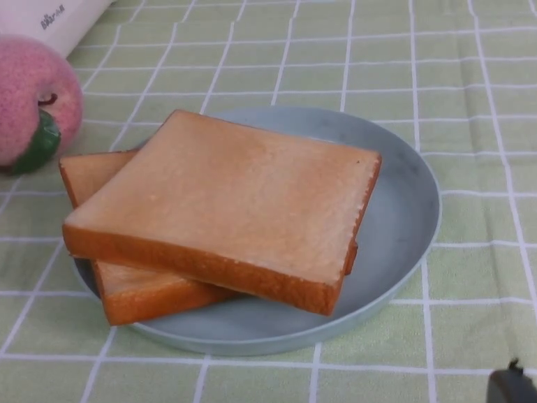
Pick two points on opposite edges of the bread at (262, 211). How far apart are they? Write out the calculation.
Actual size: about 11.6 cm
Endpoints: (111, 176), (355, 234)
Apparent size = sqrt((355 - 111)^2 + (234 - 176)^2) = 251 px
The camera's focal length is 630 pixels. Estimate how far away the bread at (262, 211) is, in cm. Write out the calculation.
Distance from the camera = focal length * actual size / apparent size = 630 * 11.6 / 251 = 29.1 cm
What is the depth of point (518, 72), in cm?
43.7
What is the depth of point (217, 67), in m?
0.483
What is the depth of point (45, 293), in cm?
31.9
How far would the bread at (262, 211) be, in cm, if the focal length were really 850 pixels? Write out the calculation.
Distance from the camera = focal length * actual size / apparent size = 850 * 11.6 / 251 = 39.3 cm
